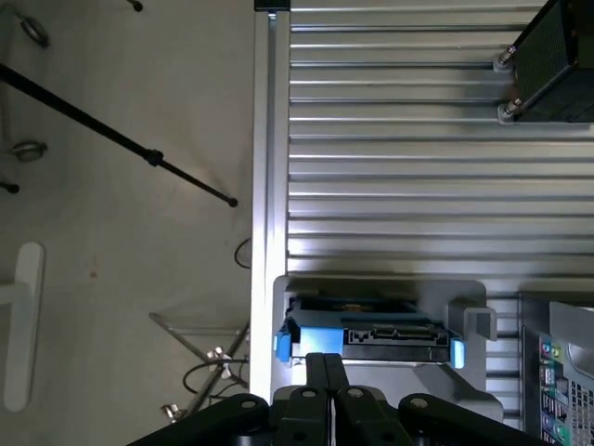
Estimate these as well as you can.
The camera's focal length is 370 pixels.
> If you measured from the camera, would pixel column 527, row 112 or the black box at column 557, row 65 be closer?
The black box at column 557, row 65
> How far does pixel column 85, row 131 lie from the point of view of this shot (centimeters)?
Approx. 128.5 centimeters
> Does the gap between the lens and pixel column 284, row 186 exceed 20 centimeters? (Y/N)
Y
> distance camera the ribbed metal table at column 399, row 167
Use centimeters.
Approx. 38.2 centimeters
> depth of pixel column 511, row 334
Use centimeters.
Approx. 37.0 centimeters
